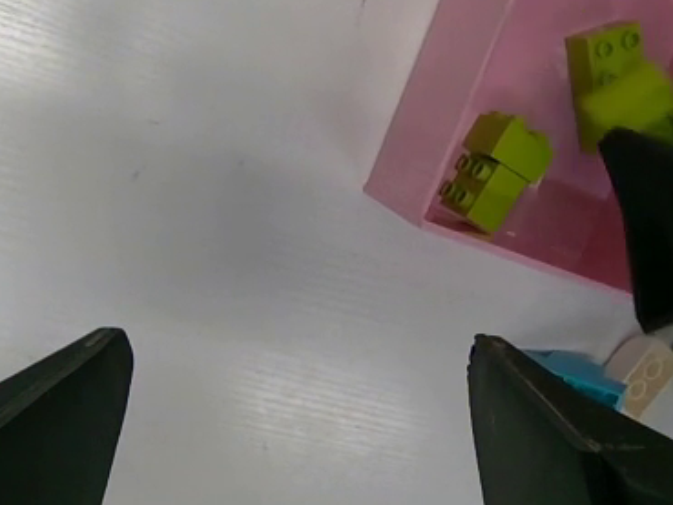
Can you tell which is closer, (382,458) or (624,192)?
(624,192)

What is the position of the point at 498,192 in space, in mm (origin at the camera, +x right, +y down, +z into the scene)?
(81, -30, 362)

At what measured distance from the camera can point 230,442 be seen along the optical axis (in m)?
0.392

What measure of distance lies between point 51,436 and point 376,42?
0.945 feet

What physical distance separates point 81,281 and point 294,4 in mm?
167

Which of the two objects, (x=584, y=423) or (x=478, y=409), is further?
(x=478, y=409)

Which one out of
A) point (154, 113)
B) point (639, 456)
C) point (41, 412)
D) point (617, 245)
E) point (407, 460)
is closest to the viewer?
point (639, 456)

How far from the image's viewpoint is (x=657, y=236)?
262 millimetres

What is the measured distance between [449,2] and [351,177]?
97mm

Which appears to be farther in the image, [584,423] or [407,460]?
[407,460]

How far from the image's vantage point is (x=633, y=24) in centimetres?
37.1

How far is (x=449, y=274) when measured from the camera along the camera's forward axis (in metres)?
0.406

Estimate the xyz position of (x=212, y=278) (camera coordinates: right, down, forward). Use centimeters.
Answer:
(-6.3, 1.3, 36.3)

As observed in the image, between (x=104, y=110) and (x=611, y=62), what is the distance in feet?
0.836

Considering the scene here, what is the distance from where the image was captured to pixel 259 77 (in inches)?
13.48

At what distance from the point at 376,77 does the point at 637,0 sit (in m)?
0.153

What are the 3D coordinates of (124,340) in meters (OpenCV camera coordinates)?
(-0.045, 0.018, 0.149)

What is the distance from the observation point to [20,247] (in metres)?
0.329

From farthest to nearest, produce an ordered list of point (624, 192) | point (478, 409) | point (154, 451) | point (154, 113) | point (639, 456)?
point (154, 451)
point (154, 113)
point (624, 192)
point (478, 409)
point (639, 456)

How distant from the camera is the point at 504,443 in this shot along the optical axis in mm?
118

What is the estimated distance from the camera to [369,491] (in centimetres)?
43.1

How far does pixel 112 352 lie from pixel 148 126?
0.707 feet

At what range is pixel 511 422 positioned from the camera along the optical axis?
0.371 ft
